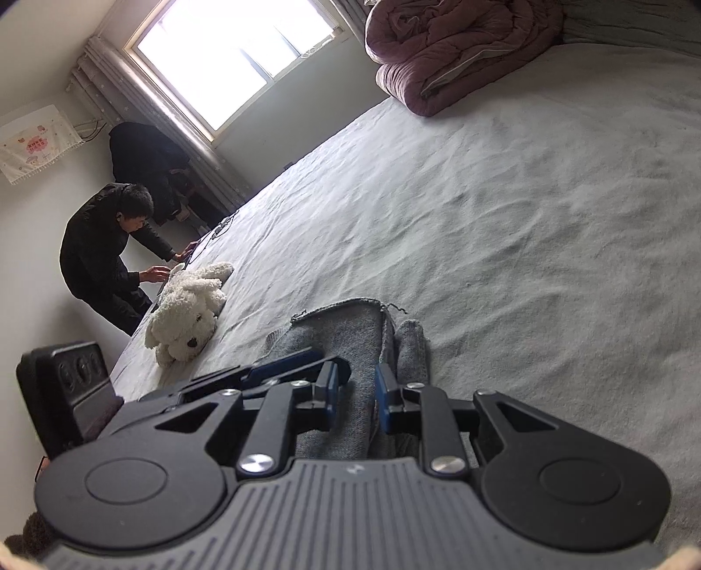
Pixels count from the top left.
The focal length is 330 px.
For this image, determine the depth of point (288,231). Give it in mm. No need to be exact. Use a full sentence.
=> The camera is separated from point (288,231) by 693mm.
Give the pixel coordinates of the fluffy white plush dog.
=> (189,316)
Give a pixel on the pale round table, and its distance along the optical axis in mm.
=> I can't answer that: there isn't a pale round table in the photo.
